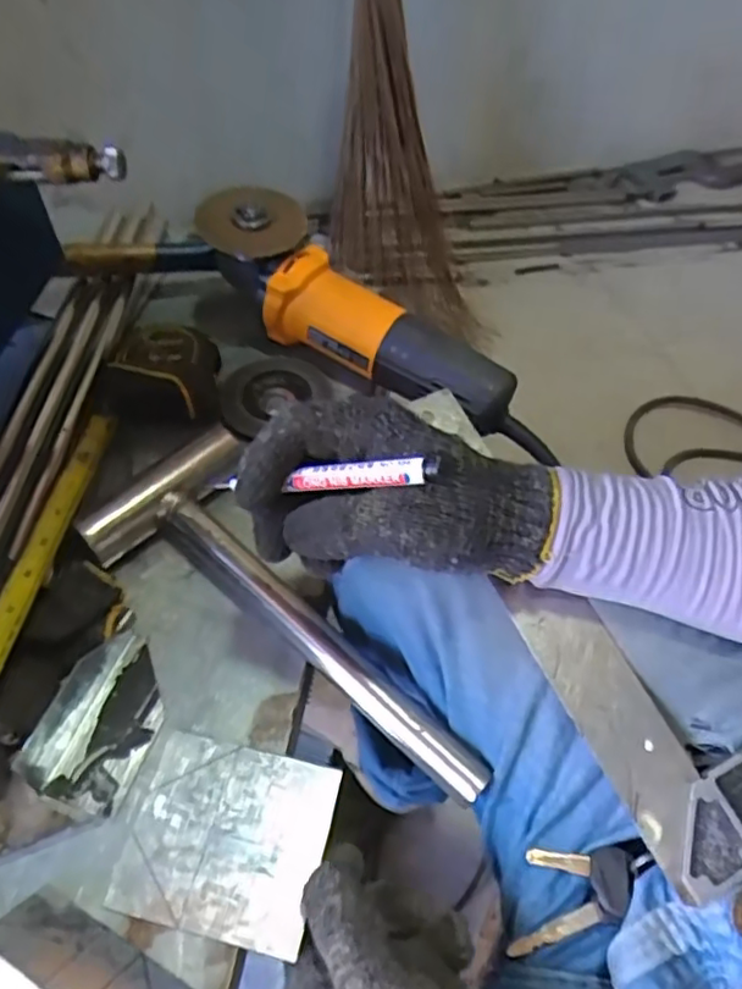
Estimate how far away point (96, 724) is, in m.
0.407
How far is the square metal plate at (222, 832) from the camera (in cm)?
38.1
